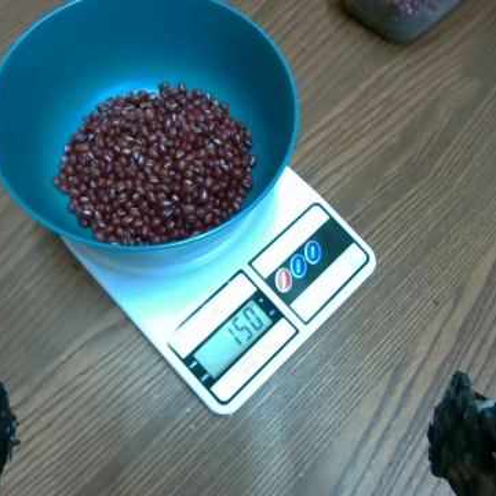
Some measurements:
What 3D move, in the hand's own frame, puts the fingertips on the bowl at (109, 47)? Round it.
left 8 cm, then up 6 cm, then forward 25 cm
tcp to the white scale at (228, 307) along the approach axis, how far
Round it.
17 cm
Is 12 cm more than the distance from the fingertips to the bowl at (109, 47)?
no
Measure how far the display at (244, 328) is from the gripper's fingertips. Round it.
19 cm
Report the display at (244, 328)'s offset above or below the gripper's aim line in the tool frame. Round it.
down 10 cm
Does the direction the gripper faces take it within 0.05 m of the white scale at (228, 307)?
no
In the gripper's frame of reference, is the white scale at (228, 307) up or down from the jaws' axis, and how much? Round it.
down 9 cm
